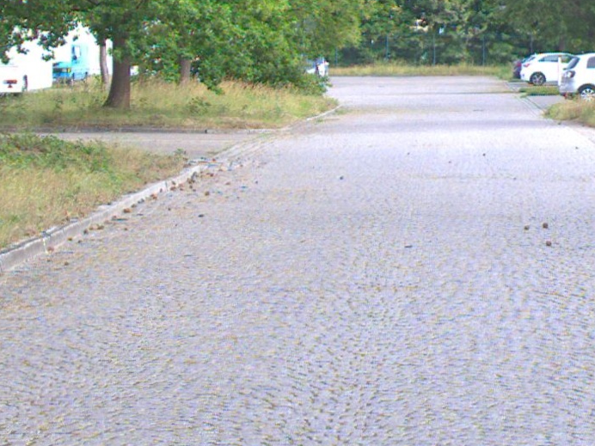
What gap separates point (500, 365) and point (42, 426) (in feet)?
10.1

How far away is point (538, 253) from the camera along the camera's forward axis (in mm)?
23032

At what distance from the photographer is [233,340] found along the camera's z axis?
639 inches

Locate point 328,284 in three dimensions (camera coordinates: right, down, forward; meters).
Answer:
(0.21, 0.42, 20.05)

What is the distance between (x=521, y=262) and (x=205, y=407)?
9.22m

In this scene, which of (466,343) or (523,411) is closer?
(523,411)

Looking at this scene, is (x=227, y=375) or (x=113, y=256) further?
(x=113, y=256)

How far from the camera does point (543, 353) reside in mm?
15370

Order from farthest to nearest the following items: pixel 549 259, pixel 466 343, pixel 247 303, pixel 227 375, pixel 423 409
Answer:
pixel 549 259, pixel 247 303, pixel 466 343, pixel 227 375, pixel 423 409

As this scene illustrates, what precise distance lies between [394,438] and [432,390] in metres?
1.56

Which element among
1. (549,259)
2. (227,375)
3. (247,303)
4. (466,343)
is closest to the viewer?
(227,375)

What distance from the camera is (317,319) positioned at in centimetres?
1750

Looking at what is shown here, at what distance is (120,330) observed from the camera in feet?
56.1

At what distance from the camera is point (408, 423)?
12454 mm

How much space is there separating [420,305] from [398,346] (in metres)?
2.80

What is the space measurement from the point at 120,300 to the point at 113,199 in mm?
10051

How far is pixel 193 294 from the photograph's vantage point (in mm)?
19677

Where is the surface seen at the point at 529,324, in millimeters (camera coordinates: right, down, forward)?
(1343, 588, 17114)

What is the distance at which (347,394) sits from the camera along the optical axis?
44.1 ft

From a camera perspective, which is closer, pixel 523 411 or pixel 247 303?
pixel 523 411

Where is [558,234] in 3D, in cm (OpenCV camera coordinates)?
(228, 10, 2568)

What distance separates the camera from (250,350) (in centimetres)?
1561

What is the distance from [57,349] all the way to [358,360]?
1.86 m
